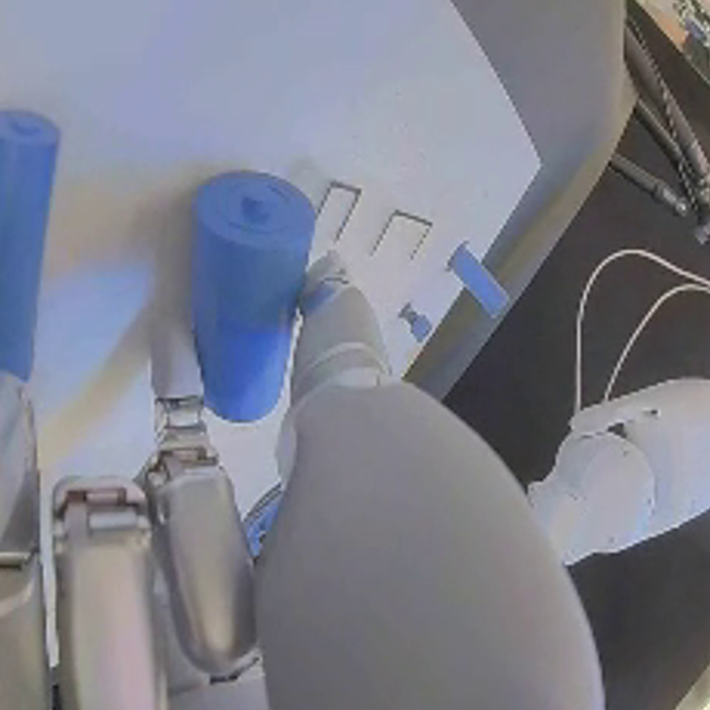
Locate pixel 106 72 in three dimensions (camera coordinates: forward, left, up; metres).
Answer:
(0.070, 0.048, 0.049)

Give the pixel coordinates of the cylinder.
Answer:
(251,291)

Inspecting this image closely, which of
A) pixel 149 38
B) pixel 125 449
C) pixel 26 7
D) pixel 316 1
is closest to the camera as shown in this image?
pixel 26 7

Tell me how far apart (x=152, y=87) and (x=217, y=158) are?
28 mm

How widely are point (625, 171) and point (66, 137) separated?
2.646 feet

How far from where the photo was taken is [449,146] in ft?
0.651

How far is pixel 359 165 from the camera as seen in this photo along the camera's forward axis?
15.7 cm

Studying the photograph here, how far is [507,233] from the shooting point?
0.388 metres

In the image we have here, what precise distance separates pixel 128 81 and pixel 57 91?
0.016 meters

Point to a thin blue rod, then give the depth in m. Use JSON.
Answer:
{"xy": [16, 233], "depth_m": 0.059}

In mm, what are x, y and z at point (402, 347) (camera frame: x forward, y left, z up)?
(333, -38, 5)

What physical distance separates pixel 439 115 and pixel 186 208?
0.394 ft

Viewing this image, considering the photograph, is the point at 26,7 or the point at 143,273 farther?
the point at 143,273

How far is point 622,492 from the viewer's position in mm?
324

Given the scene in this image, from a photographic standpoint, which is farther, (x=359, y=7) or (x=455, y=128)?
(x=455, y=128)

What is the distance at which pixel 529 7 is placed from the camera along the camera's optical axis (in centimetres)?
17.9

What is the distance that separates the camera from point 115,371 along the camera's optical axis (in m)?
0.122

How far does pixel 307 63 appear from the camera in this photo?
4.33 inches

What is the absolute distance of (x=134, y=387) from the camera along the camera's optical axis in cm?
13.4
